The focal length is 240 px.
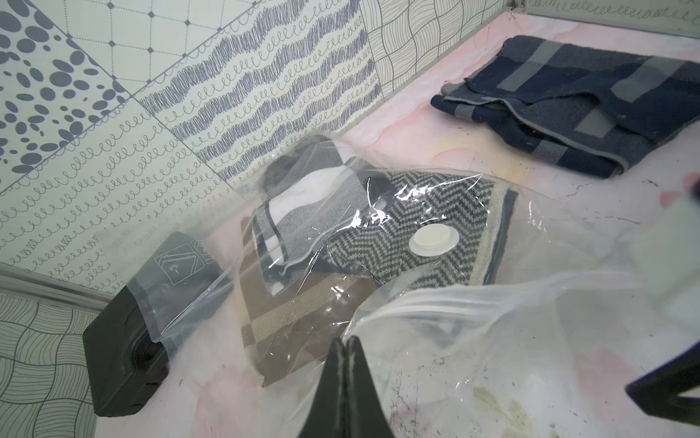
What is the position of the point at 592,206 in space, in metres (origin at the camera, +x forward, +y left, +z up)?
(0.302, -0.306, 0.008)

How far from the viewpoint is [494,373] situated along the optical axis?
257 millimetres

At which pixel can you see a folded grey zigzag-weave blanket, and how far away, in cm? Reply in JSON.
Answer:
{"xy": [401, 213], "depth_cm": 33.1}

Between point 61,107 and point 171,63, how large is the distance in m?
0.168

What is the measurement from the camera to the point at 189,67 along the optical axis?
0.404 m

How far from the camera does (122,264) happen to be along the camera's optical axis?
0.551 m

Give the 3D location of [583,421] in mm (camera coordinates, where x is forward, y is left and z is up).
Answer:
(219, -213, -174)

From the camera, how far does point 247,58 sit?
43.1 cm

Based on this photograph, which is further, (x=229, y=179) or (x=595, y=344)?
(x=229, y=179)

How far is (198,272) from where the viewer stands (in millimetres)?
411

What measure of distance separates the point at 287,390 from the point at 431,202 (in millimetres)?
303

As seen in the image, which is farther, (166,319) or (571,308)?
(166,319)

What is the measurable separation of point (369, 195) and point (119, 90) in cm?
41.8

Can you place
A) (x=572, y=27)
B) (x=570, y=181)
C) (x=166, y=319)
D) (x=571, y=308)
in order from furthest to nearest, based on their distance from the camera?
1. (x=572, y=27)
2. (x=166, y=319)
3. (x=570, y=181)
4. (x=571, y=308)

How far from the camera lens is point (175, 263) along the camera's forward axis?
0.436 metres

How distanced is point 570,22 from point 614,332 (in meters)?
0.544

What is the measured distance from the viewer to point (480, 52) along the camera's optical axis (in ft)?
1.750

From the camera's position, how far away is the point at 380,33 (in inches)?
20.01
